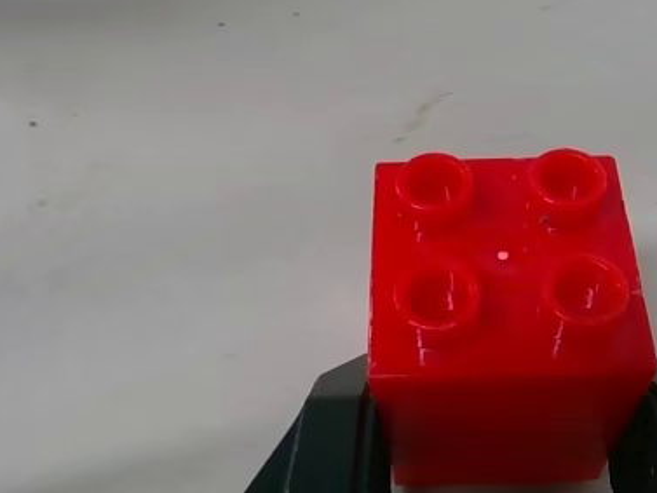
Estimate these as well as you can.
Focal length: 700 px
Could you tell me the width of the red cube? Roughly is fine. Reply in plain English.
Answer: From the image, the width of the red cube is estimated at 3 centimetres.
